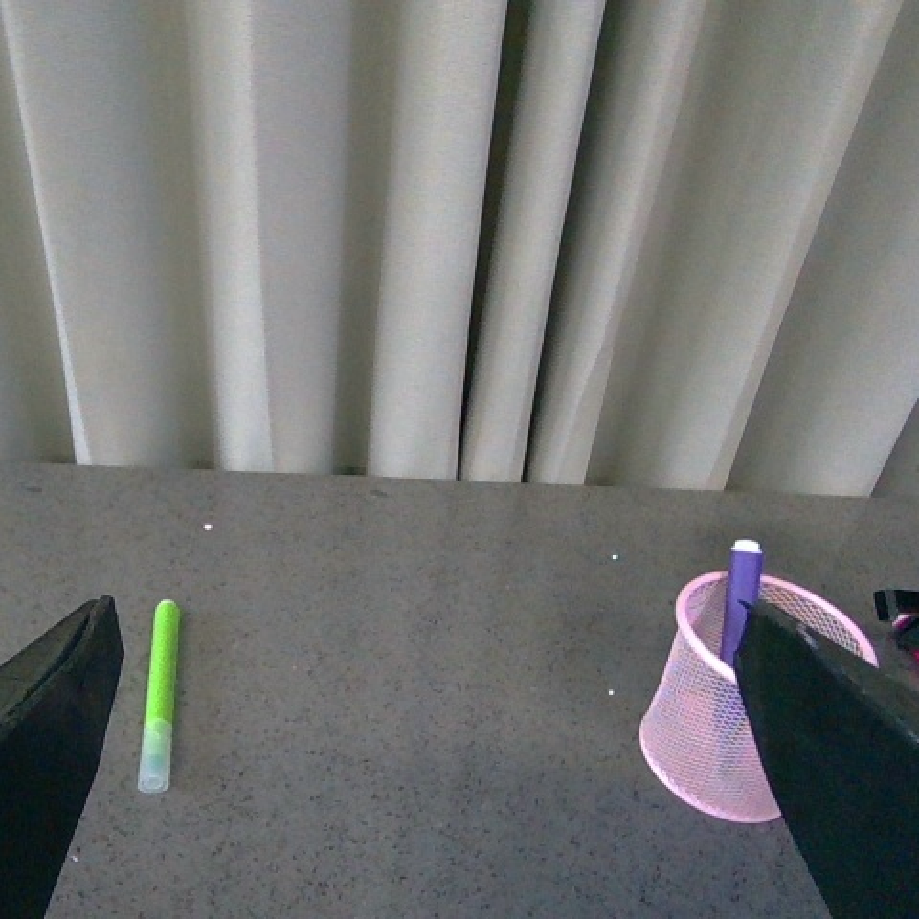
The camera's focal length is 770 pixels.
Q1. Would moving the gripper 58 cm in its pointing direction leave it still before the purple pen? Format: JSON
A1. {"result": false}

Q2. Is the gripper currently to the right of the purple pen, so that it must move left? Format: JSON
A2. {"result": false}

